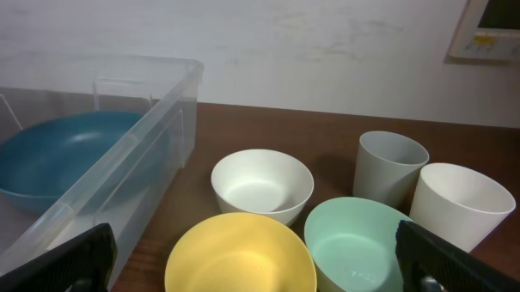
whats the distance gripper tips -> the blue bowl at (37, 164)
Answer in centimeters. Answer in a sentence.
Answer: The blue bowl at (37, 164) lies roughly 39.5 cm from the fingertips.
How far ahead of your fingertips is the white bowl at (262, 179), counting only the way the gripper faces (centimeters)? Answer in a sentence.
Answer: Along where the gripper points, the separation between its tips and the white bowl at (262, 179) is 25.0 cm.
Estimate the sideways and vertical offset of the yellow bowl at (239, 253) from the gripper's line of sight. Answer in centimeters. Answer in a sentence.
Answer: Before approaching the yellow bowl at (239, 253), the arm must first move 1.1 cm to the left and 15.2 cm down.
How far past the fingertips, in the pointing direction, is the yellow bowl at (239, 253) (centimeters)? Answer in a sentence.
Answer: Projected onto the approach axis, the distance from the fingertips to the yellow bowl at (239, 253) comes to 13.3 cm.
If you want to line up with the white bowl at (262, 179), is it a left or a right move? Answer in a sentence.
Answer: Aligning the TCP with the white bowl at (262, 179) requires a shift to the right.
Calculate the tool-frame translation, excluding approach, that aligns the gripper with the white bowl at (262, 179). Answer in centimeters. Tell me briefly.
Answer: Go 1.6 cm to the right and 14.1 cm down.
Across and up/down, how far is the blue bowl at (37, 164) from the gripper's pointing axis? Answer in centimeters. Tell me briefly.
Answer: Go 28.5 cm to the left and 11.6 cm down.
